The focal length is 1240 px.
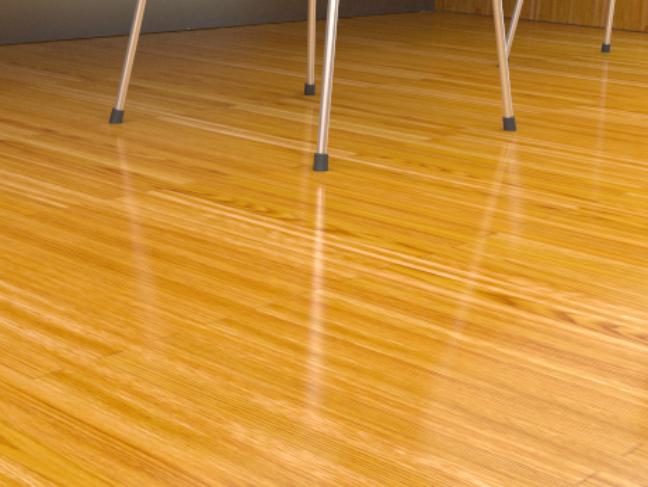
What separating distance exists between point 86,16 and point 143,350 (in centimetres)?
179

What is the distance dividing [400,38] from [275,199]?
1.56 meters

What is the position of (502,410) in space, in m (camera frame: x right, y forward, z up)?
(0.11, 0.80, -0.10)

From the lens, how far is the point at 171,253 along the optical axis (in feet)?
3.57

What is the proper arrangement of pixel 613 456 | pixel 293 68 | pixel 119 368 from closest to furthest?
pixel 613 456
pixel 119 368
pixel 293 68

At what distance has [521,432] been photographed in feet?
2.53

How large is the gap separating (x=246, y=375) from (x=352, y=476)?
0.15 meters

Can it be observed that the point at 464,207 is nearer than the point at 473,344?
No

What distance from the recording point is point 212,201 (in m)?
1.27

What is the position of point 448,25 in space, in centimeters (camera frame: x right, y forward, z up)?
(31, 309, 54)

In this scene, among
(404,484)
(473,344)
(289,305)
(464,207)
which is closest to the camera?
(404,484)

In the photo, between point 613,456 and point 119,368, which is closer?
point 613,456

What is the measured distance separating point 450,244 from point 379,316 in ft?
0.74

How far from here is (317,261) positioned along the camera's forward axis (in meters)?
1.09

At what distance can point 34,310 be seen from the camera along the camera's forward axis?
92cm

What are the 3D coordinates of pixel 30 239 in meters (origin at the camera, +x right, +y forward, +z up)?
(-0.26, 1.10, 0.00)

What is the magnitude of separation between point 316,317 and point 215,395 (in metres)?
0.17

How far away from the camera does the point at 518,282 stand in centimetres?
106

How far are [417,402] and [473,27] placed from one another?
2387 millimetres

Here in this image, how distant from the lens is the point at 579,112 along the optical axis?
6.29 feet

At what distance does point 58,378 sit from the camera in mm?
802

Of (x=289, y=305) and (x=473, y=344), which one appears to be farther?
(x=289, y=305)

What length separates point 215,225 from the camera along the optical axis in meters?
1.18
